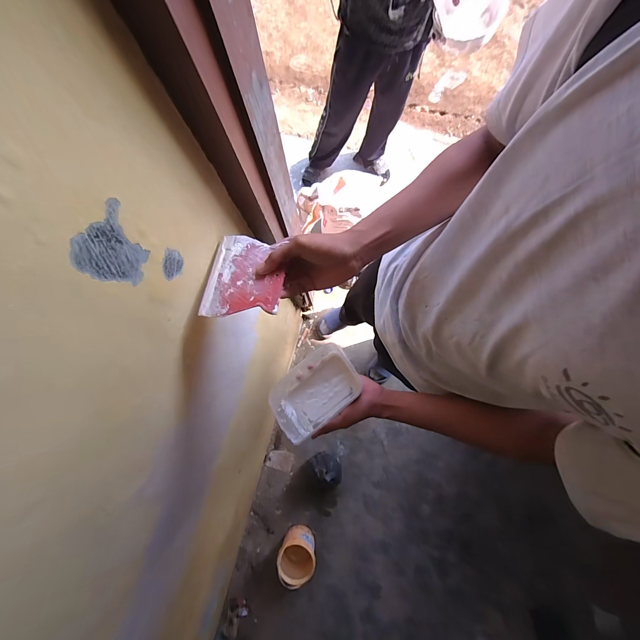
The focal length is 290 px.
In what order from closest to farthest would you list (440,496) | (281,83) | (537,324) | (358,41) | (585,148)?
1. (585,148)
2. (537,324)
3. (358,41)
4. (440,496)
5. (281,83)

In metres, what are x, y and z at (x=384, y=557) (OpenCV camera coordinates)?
(0.282, 1.033, 1.271)

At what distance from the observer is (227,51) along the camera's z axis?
24.3 cm

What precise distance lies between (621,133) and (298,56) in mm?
2244

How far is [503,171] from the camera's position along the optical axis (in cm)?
25.1

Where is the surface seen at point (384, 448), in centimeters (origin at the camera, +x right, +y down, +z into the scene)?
(31.2, 62.4, 141.3)

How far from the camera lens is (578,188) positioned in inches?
7.49

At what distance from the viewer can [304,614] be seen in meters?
1.251

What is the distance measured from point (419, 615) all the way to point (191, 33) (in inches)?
71.66

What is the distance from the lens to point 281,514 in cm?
134.0

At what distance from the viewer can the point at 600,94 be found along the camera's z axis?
179 mm

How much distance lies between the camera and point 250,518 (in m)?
1.336

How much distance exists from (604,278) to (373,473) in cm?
139.6

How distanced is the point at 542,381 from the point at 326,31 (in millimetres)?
2433

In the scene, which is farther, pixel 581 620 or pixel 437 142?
pixel 437 142

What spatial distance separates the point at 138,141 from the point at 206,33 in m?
0.098

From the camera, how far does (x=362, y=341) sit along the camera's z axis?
4.705 ft

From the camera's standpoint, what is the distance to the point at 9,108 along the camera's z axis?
15.4 cm

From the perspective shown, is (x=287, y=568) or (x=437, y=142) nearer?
(x=287, y=568)

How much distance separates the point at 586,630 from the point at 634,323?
1850mm

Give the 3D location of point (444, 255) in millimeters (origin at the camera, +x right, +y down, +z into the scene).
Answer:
(150, -78, 349)

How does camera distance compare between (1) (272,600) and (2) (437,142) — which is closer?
(1) (272,600)

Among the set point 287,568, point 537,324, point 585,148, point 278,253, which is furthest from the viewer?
point 287,568
